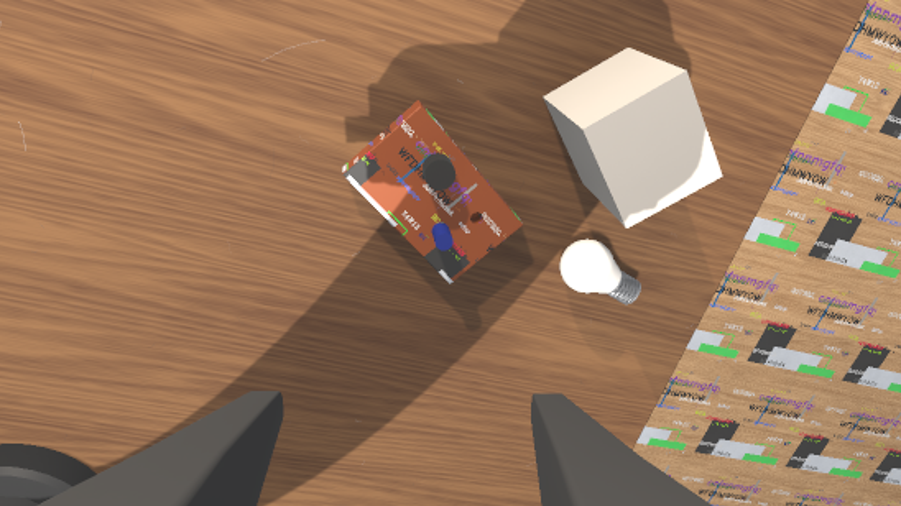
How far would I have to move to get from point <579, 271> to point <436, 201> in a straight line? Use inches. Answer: 3.0 in
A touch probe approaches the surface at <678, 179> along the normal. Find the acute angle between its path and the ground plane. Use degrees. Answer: 90 degrees
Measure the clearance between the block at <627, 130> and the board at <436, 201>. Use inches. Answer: 1.4 in
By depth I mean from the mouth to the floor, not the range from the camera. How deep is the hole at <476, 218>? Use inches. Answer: 0.3 in
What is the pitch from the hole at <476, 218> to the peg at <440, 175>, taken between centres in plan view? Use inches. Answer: 1.2 in
